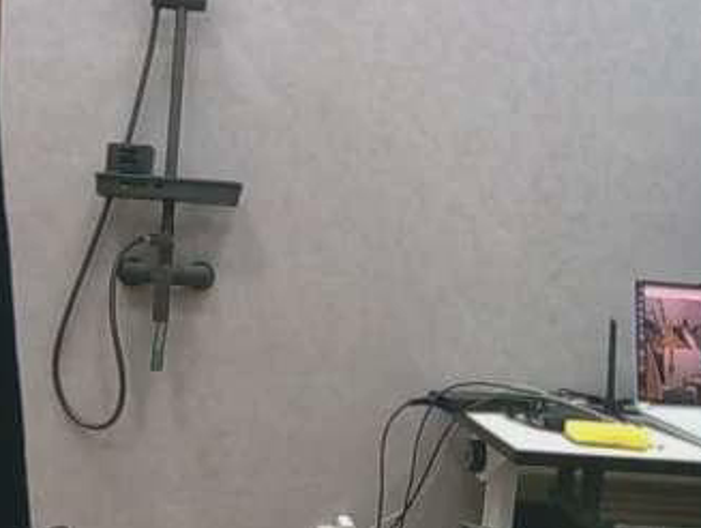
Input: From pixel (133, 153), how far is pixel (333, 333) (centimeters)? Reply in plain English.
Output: It's about 55 cm.
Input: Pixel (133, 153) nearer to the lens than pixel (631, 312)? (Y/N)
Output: Y
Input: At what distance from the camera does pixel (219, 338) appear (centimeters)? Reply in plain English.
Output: 175 cm, roughly.
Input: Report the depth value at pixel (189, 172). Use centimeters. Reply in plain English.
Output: About 173 cm.
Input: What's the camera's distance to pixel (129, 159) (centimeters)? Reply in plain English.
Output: Close to 160 cm.
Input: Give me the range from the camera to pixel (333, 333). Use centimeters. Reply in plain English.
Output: About 178 cm from the camera.
